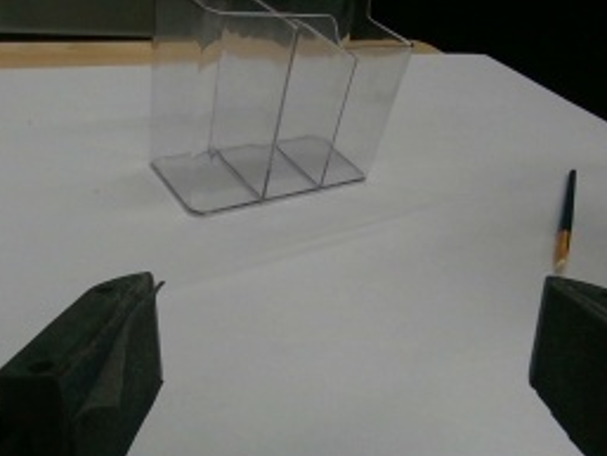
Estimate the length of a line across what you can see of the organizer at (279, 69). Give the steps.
Actual span ~ 13.2 cm
Edges: (152, 106), (390, 106)
Span in pixels = 390 - 152 = 238 px
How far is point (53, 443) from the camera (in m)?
0.067
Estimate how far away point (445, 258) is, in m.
0.287
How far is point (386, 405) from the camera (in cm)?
20.1
